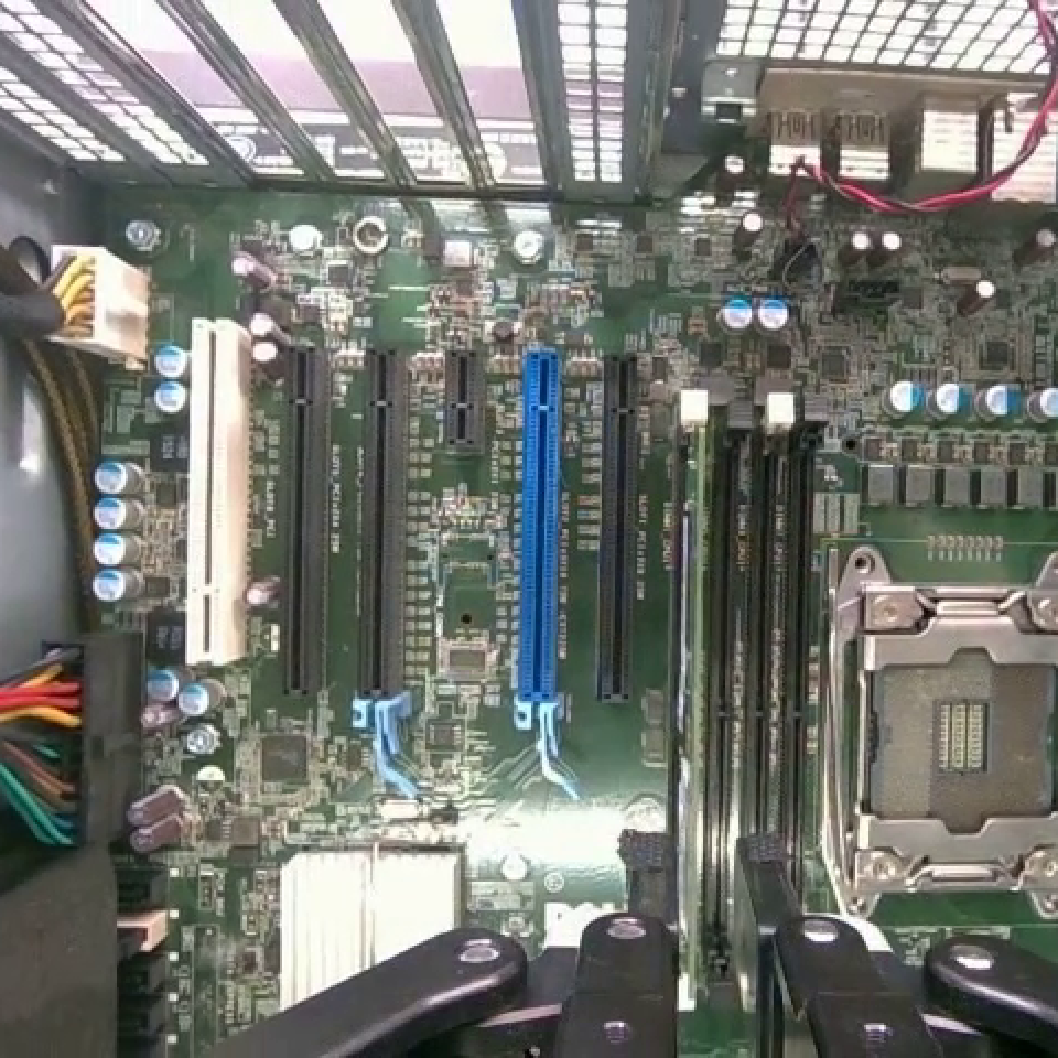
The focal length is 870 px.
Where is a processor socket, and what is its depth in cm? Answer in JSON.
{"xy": [964, 776], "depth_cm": 23.9}
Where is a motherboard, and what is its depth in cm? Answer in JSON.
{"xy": [871, 655], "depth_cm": 23.2}
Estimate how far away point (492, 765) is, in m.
0.234
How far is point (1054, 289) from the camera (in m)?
0.243
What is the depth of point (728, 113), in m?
0.212
